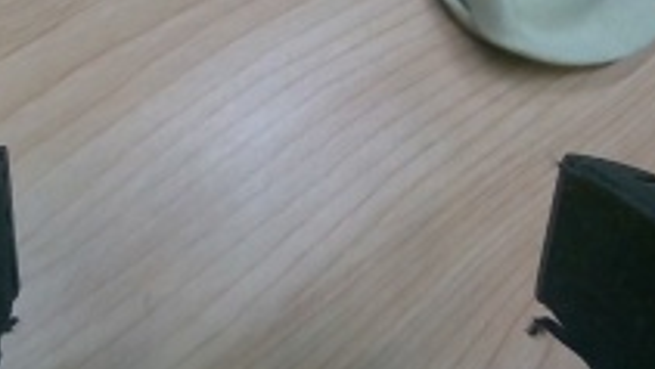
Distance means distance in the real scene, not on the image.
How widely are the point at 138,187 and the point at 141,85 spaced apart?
2.8 centimetres

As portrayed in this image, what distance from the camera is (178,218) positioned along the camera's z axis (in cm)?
13.7

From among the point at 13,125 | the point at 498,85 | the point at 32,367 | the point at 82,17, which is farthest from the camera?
the point at 498,85

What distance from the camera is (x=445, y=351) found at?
138 millimetres

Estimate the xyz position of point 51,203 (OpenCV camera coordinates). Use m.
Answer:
(-0.056, 0.004, 0.130)

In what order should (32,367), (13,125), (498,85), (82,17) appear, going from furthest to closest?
(498,85) → (82,17) → (13,125) → (32,367)

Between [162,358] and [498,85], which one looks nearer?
[162,358]

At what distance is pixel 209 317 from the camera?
0.419 feet

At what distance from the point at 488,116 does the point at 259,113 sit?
5.8 centimetres

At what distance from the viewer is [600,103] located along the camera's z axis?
0.19 m

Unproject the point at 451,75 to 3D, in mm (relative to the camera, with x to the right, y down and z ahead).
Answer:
(31, -28, 179)

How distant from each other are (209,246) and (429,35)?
8.8cm

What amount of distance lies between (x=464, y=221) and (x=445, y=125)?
0.03 meters

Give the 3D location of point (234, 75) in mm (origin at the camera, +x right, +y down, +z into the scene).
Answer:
(-23, -26, 160)

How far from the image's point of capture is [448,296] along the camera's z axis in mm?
145

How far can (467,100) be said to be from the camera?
17.6 centimetres

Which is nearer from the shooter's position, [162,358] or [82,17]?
[162,358]

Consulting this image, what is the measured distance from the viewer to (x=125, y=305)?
124 mm

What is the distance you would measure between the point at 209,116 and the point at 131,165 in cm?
2.2

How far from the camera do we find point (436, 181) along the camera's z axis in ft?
0.52

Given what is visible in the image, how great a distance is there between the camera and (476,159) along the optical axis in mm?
166

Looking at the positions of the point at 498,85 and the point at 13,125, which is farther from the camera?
the point at 498,85
